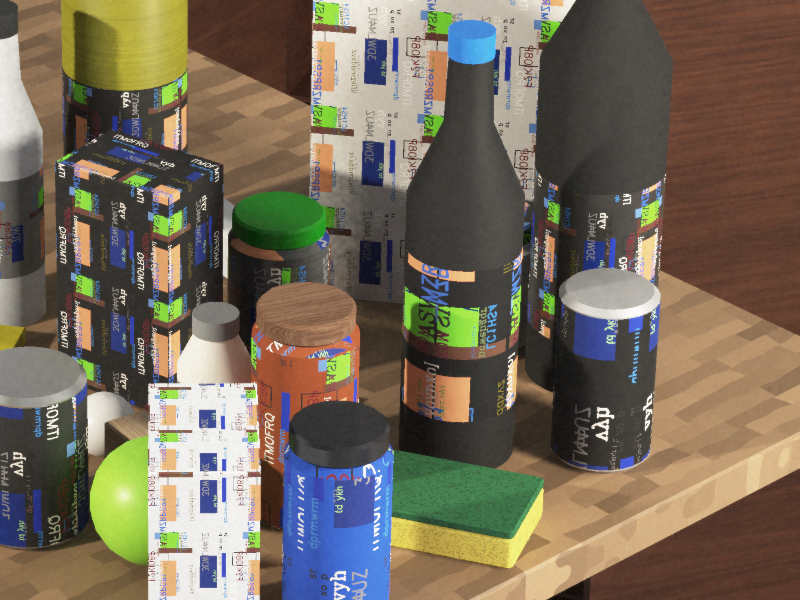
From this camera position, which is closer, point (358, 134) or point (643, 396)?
point (643, 396)

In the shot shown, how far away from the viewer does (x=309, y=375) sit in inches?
91.32

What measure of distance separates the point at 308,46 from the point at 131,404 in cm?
118.6

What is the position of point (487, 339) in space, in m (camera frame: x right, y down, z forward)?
(0.056, 0.025, 2.406)

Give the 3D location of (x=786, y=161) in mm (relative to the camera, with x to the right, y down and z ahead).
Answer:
(350, -126, 3397)

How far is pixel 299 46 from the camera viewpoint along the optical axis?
3.628 m

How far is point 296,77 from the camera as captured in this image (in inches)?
143.13

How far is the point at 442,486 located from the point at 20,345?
359 mm

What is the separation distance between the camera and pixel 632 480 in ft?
8.036

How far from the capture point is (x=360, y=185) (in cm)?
261.8

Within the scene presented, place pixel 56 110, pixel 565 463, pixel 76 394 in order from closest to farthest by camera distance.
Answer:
pixel 76 394, pixel 565 463, pixel 56 110

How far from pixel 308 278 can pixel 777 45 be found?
89.6 centimetres

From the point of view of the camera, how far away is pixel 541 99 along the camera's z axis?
2473mm

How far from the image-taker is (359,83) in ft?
8.469

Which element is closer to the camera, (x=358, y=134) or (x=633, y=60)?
(x=633, y=60)

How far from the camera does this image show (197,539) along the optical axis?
2153mm

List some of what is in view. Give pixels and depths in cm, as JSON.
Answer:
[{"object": "jar", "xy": [337, 503], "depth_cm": 222.9}, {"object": "can", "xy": [605, 370], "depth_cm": 241.5}]

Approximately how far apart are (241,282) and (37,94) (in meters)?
0.449
